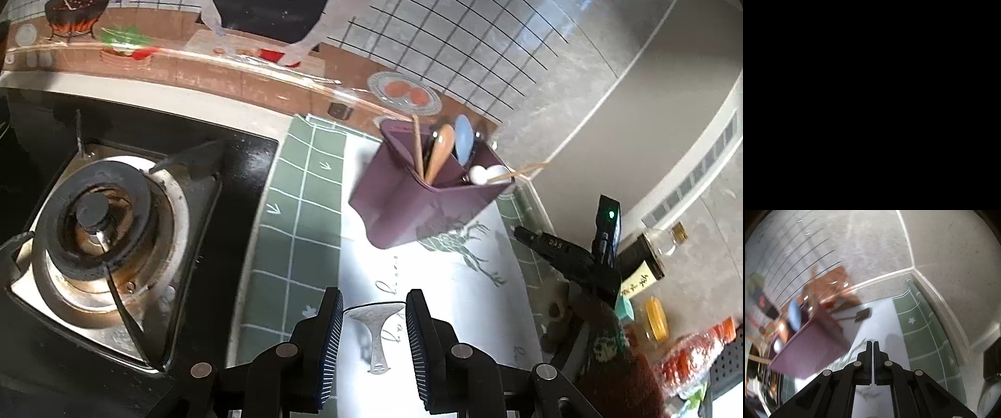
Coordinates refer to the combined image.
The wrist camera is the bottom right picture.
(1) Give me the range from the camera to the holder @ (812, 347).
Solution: About 15.2 centimeters.
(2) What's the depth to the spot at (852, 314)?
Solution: It's about 25.8 centimeters away.
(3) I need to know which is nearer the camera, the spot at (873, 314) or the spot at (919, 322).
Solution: That's the spot at (919, 322).
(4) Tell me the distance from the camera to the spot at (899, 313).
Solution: I'd estimate 20.9 centimeters.
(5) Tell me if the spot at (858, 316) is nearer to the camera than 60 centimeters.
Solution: yes
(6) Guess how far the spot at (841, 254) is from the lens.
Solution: Its depth is about 17.3 centimeters.
